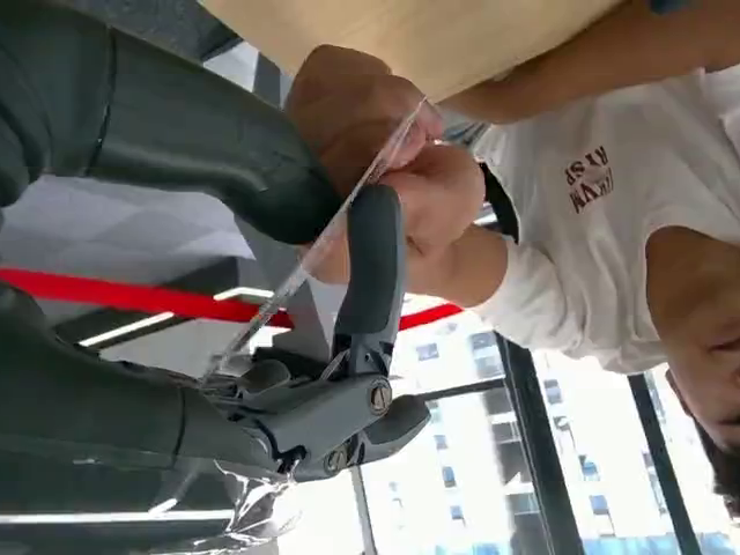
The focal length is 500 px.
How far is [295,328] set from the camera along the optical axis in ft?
3.610

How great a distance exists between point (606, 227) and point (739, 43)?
23.1 centimetres

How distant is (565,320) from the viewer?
0.674 meters

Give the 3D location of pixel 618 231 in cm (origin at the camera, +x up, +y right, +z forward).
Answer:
(5.6, 30.2, 62.6)

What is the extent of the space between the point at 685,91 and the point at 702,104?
27 mm

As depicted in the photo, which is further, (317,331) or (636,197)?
(317,331)

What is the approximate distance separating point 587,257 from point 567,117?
7.16 inches

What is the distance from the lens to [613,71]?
1.712 feet

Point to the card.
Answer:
(324, 248)

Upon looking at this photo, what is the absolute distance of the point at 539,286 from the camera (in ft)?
2.159

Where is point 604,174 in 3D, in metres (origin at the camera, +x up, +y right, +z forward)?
(0.127, 0.286, 0.628)

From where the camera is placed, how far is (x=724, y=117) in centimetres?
51.8

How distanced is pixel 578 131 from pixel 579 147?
0.020m

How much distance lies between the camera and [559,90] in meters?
0.563

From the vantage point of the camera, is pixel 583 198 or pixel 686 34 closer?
pixel 686 34

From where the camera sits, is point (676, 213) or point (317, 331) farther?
point (317, 331)

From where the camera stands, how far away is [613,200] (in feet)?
2.050

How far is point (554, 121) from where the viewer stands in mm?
668
